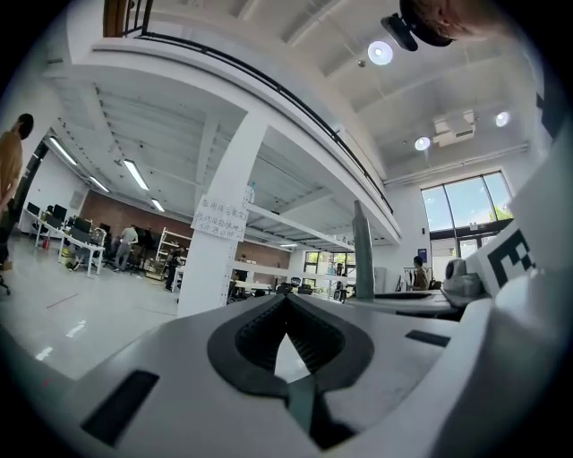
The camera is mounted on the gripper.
Q1. Determine whether the spot at pixel (212, 164) or the spot at pixel (398, 166) is closer to the camera.
A1. the spot at pixel (212, 164)

Q2. what is distance of the spot at pixel (188, 129) to the camera
A2. roughly 129 cm

Q3. Is the spot at pixel (227, 256) nearer the camera than the spot at pixel (270, 139), or is it the reverse?
A3. the spot at pixel (227, 256)

